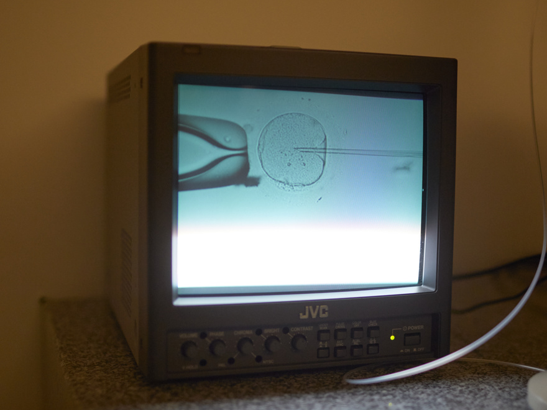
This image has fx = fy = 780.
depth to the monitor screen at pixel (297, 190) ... 56.6 centimetres
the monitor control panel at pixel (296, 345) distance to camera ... 55.4 centimetres
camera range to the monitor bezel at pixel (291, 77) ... 54.3 centimetres
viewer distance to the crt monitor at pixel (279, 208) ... 56.4 centimetres
